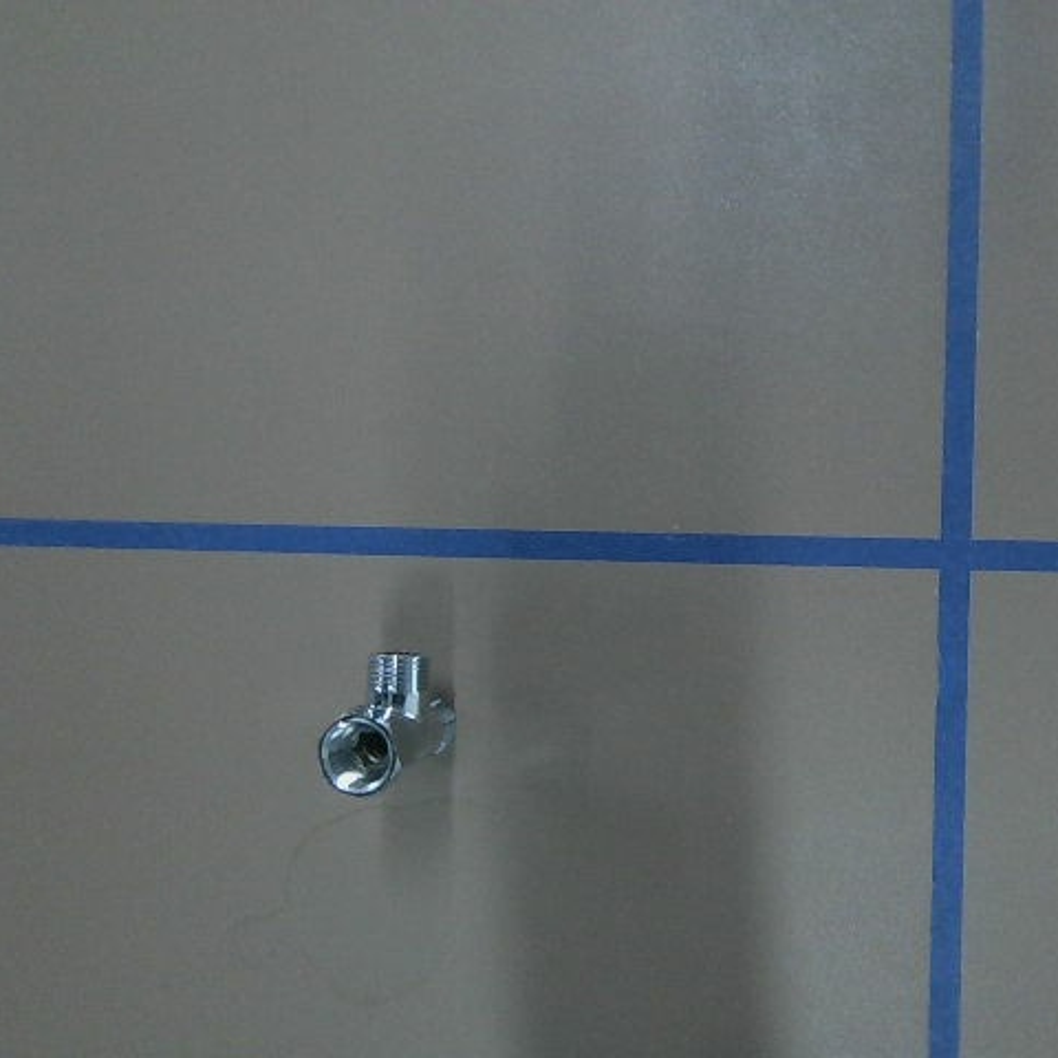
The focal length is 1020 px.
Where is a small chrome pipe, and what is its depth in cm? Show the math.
Location: (404, 726)
Endpoints: (321, 758), (429, 690)
Apparent size = sqrt((429 - 321)**2 + (758 - 690)**2) = 128 px
Actual size ~ 4.1 cm
Distance = focal length * actual size / apparent size = 1020 * 4.1 / 128 = 32.7 cm
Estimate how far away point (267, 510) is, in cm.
36.8
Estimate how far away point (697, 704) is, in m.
0.350
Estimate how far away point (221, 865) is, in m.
0.367
